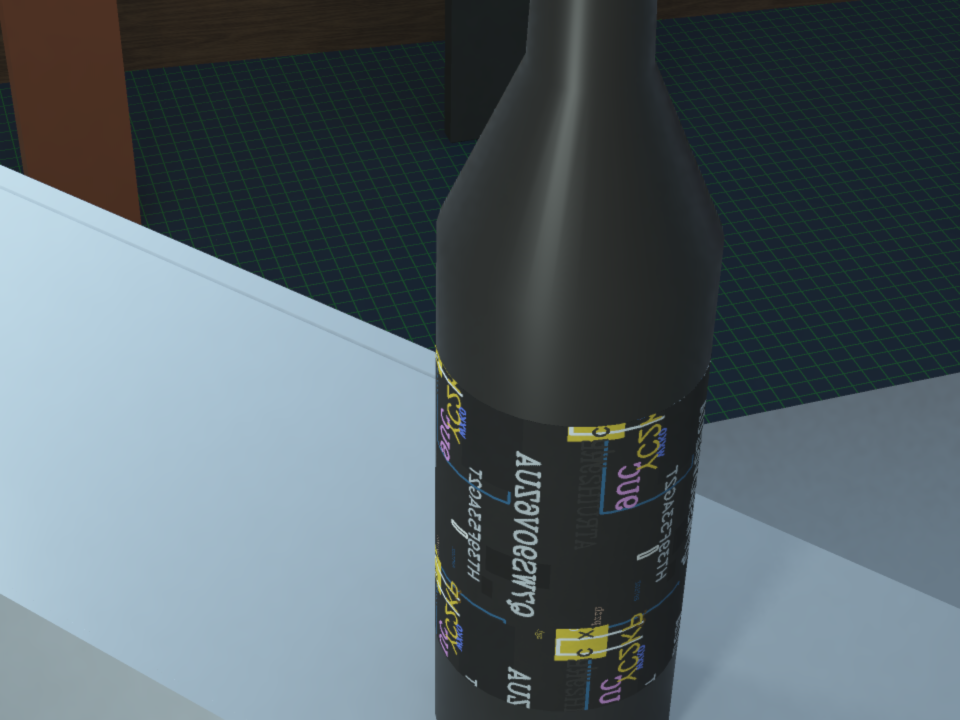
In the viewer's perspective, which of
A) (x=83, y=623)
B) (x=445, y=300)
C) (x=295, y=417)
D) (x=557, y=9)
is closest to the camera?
(x=557, y=9)

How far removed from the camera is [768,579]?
0.669m

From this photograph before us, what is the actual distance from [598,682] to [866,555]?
89.8cm

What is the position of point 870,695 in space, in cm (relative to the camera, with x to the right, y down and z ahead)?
(12.7, 11.0, 62.8)

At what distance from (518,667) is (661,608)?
4.5cm

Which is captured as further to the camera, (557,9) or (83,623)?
(83,623)

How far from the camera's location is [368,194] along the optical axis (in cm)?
338.8

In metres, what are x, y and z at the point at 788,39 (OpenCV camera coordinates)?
(0.618, -0.642, 3.853)

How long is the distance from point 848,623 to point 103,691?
0.254 metres

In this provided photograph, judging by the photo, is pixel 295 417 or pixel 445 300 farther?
pixel 295 417

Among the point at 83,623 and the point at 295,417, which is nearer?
the point at 83,623

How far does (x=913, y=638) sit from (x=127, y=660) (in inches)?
10.35

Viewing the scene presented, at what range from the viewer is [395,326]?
3089mm

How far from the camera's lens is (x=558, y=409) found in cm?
49.7

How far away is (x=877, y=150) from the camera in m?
3.530

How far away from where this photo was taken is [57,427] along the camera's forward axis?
727 mm

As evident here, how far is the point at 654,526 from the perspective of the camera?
1.747 feet

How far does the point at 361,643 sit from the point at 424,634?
0.021 m

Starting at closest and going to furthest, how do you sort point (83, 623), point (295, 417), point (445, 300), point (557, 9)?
point (557, 9) → point (445, 300) → point (83, 623) → point (295, 417)

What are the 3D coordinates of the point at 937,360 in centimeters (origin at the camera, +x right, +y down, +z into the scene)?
(72.4, 0.1, 304.3)

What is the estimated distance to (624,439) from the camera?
1.657ft

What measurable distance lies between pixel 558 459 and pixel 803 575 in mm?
194

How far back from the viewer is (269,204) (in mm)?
3358
